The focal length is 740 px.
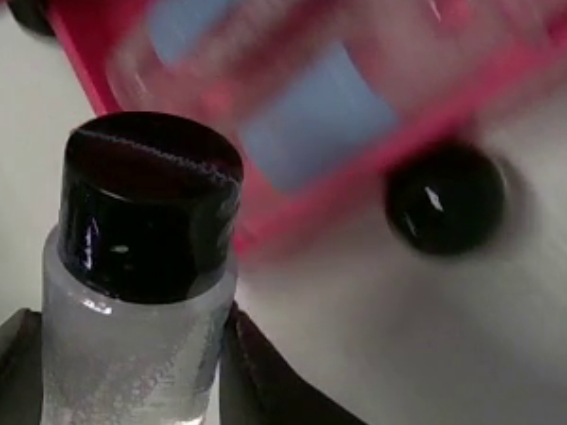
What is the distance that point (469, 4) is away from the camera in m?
0.168

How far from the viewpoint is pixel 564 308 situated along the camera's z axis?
20.5 cm

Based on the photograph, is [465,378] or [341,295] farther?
[341,295]

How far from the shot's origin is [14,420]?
101 millimetres

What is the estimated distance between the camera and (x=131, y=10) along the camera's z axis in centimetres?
26.4

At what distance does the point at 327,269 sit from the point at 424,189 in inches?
2.72

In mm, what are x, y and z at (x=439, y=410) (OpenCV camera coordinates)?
(46, 59, 228)

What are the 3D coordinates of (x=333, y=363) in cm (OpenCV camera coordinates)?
(1.6, 5.0, 24.9)

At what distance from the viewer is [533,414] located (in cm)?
21.2

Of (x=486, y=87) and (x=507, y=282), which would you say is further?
(x=507, y=282)

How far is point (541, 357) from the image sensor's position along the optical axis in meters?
0.209

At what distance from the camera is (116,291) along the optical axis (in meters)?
0.114

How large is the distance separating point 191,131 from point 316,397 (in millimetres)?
51

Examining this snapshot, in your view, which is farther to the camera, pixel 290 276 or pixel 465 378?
pixel 290 276

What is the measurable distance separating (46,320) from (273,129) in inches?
3.45

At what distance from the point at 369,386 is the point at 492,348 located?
0.142 ft

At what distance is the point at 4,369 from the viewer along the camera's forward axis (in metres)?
0.102

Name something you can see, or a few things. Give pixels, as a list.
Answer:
- small clear bottle (133,405)
